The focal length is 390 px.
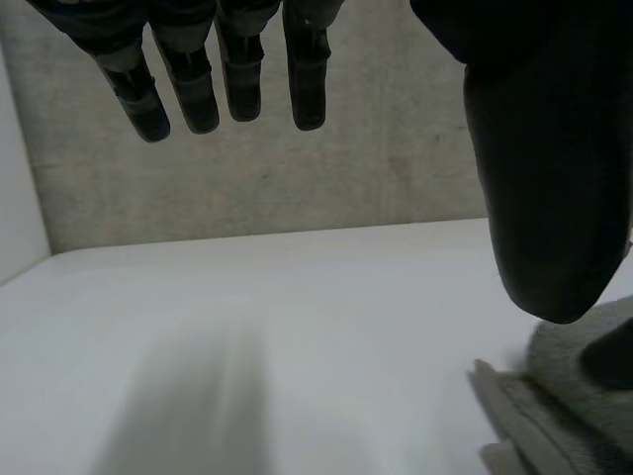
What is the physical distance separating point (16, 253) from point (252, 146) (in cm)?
37.4

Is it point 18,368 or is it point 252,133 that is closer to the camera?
point 18,368

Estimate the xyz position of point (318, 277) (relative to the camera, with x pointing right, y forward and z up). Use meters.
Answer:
(0.002, 0.469, -0.044)

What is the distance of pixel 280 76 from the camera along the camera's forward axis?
0.619 meters

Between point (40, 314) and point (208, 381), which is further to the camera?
point (40, 314)

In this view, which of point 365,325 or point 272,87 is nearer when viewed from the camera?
point 365,325

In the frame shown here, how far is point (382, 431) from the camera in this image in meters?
0.230

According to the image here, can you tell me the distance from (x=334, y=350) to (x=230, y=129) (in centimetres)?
44.4

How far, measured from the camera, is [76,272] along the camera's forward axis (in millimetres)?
529

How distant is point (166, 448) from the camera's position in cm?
22.6

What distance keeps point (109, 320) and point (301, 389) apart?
0.231m

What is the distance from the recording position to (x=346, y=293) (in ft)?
1.387

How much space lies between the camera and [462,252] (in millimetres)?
538

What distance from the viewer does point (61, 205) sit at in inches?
24.59

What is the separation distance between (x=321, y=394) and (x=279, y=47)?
536 mm

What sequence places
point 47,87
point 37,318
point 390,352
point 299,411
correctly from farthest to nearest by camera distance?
point 47,87 → point 37,318 → point 390,352 → point 299,411

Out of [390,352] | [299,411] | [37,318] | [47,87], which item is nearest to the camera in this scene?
[299,411]

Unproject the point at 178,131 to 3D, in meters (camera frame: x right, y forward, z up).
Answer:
(-0.223, 0.620, 0.176)

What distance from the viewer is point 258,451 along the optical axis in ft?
0.725

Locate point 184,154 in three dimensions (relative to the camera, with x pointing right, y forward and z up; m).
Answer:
(-0.217, 0.631, 0.140)

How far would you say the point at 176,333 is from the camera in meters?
0.355

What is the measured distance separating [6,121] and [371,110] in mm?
546

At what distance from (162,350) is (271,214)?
38.0cm
